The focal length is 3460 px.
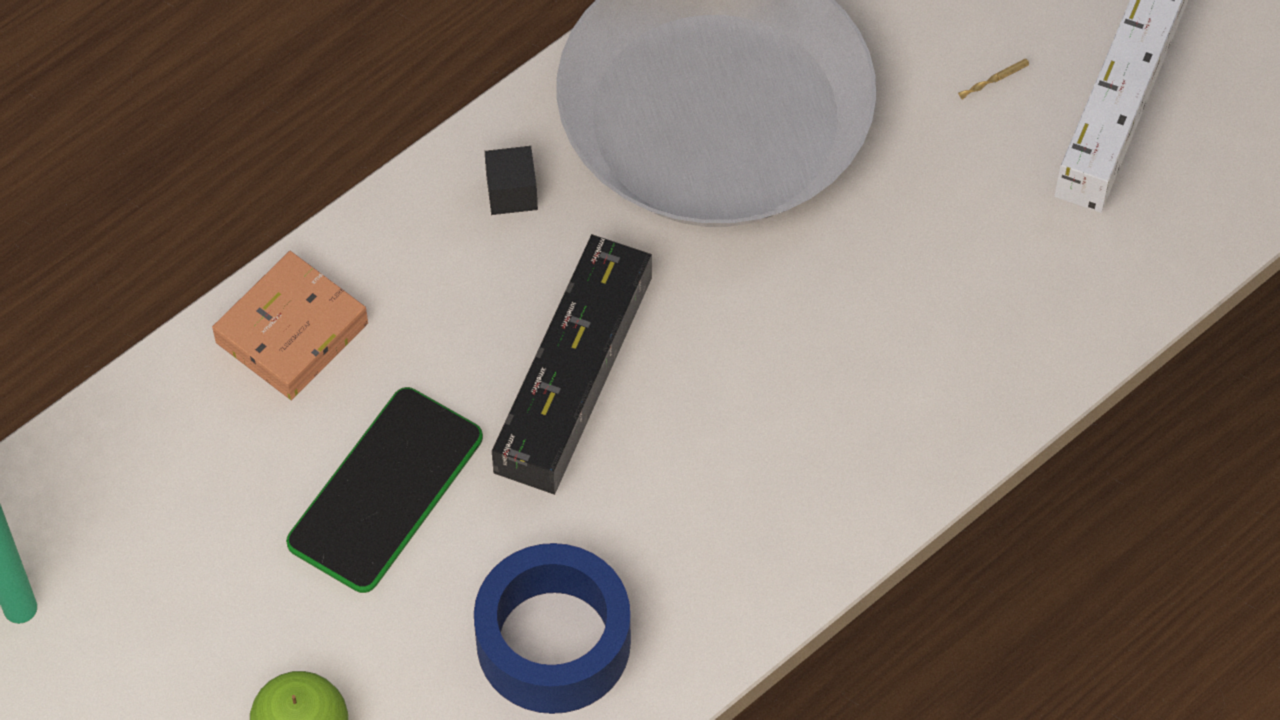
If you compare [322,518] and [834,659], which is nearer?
[322,518]

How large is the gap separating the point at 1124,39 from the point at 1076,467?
85.5 centimetres

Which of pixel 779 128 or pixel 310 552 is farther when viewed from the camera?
pixel 779 128

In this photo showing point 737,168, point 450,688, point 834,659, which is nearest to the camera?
point 450,688

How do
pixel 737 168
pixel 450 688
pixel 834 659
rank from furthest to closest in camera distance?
pixel 834 659 → pixel 737 168 → pixel 450 688

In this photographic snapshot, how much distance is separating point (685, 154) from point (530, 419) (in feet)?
0.887

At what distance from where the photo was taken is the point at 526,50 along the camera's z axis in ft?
11.893

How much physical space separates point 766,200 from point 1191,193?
1.049 feet

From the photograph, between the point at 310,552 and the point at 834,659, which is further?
the point at 834,659

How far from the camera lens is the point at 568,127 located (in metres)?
2.573

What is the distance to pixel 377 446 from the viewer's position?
97.83 inches

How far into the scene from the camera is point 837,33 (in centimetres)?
262.8

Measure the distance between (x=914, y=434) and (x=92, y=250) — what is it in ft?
4.172

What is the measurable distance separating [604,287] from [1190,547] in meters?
1.029

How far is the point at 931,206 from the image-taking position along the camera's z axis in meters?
2.591

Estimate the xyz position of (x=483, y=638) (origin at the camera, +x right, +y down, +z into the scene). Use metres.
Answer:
(-0.107, 0.191, 2.369)

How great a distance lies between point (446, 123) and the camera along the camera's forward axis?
2627 mm

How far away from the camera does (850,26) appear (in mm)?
2616

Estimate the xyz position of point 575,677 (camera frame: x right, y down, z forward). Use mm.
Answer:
(-44, 216, 2354)

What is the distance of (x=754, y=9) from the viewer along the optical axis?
104.82 inches

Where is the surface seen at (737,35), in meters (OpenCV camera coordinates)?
(0.075, -0.250, 2.660)

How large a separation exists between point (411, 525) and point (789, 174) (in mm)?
403

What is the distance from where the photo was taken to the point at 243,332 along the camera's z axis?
2.509 meters
